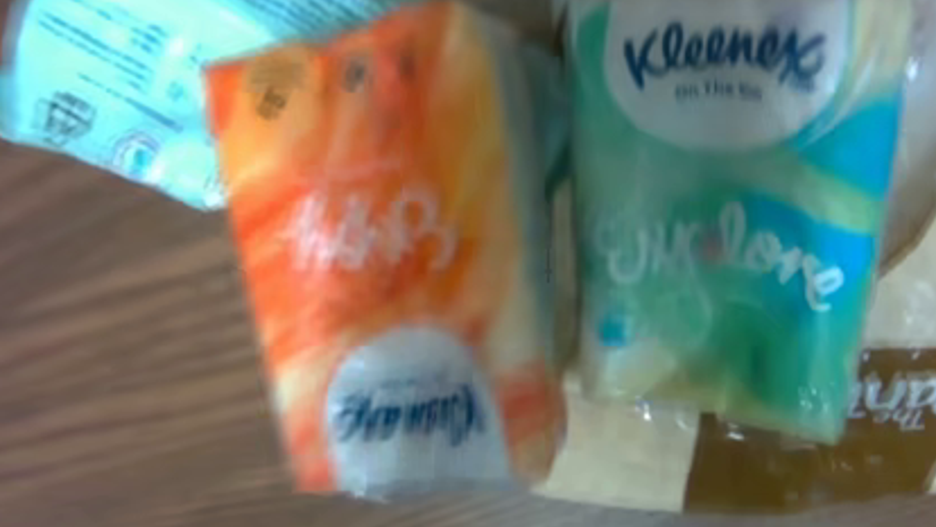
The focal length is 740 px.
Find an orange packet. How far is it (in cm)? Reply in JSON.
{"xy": [371, 125], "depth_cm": 11.0}
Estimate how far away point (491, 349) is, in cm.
11.3
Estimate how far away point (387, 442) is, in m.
0.12
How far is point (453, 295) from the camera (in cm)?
11.3
